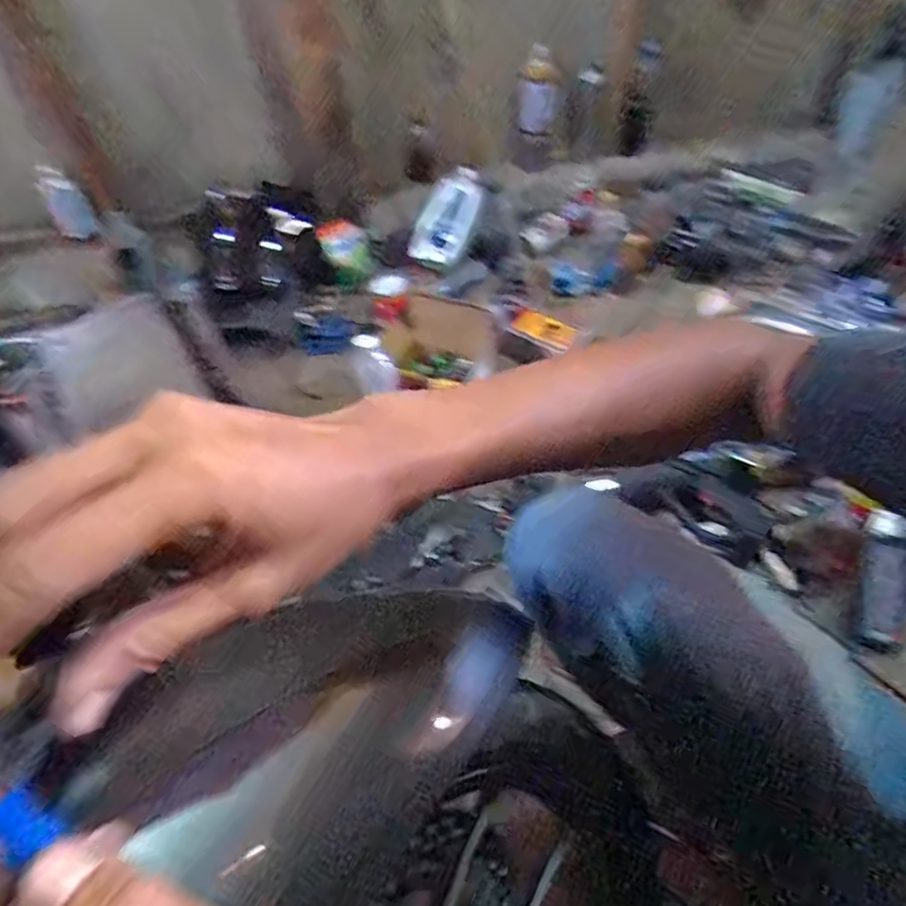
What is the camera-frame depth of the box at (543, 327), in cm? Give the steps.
Opposite edges: (515, 316), (573, 344)
Physical size across the line of sight: about 12.4 cm
Size in the image = sqrt((573 - 515)^2 + (344 - 316)^2) = 64 px
Focal length: about 630 px
Depth = focal length * physical size / size in the image = 630 * 12.4 / 64 = 122.1 cm
